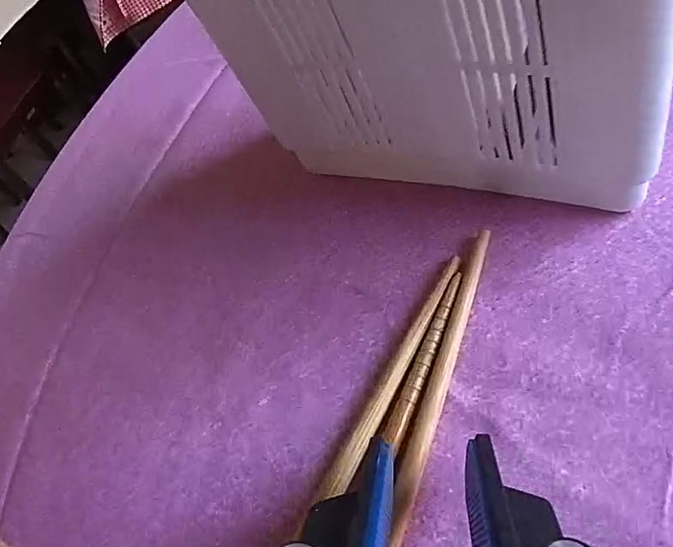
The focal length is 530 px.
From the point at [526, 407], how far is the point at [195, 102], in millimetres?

241

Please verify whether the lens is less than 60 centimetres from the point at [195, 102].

yes

